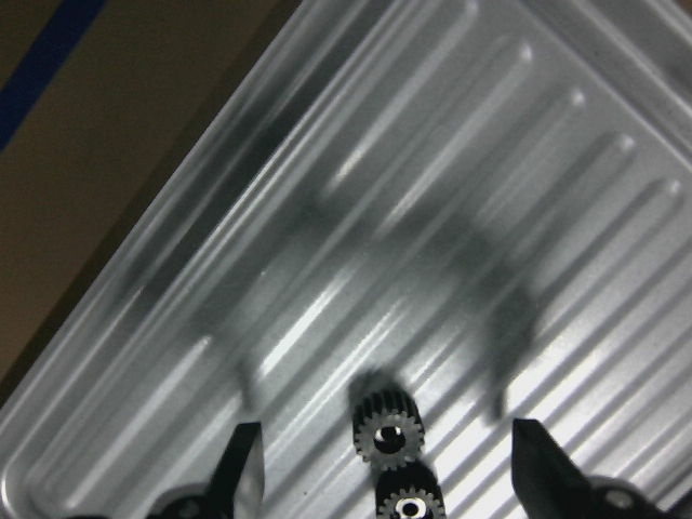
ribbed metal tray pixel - (433, 162)
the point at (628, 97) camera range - 140 millimeters
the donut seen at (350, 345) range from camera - Can't see any donut
